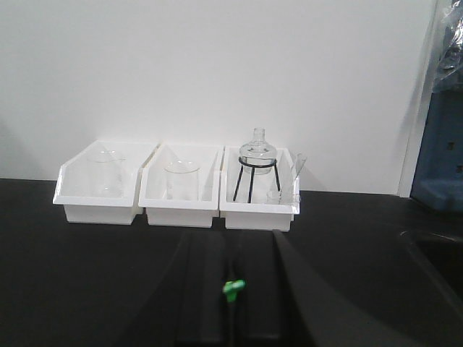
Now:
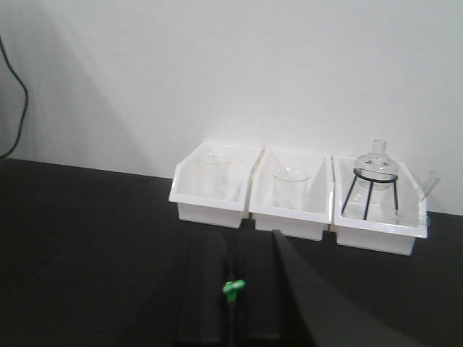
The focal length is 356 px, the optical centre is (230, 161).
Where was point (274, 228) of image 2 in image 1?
[166, 220]
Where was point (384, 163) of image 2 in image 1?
[264, 149]
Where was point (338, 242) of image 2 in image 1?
[227, 226]
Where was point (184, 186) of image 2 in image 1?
[70, 187]
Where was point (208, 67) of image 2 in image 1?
[93, 63]
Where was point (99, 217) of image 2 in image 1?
out of view
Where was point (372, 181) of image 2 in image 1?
[253, 167]
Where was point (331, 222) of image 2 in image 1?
[218, 208]
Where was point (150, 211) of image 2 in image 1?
[37, 216]
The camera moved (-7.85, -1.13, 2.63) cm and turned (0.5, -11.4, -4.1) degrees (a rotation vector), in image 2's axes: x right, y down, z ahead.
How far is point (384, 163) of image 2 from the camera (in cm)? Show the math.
Match in image 1: (264, 149)
Lens distortion: small
With the camera's turn undone = (264, 149) rotated by (-0.5, 11.4, 4.1) degrees = (338, 157)
Shift in x = 338 - 384 = -46 px
Pixels from centre = 338 - 230 = 108 px
Depth = (focal length * move right - pixels from centre * move ahead) / shift = (356 * (-7.85) - 108 * 2.63) / (-46) = (-2794.6 - 284.04) / (-46) = -3078.64 / (-46) = 66.9 cm
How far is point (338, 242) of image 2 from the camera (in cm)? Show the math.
Match in image 1: (227, 226)
Lens distortion: small
With the camera's turn undone = (227, 226) rotated by (-0.5, 11.4, 4.1) degrees = (294, 233)
Shift in x = 294 - 338 = -44 px
Pixels from centre = 294 - 230 = 64 px
Depth = (focal length * move right - pixels from centre * move ahead) / shift = (356 * (-7.85) - 64 * 2.63) / (-44) = (-2794.6 - 168.32) / (-44) = -2962.92 / (-44) = 67.3 cm
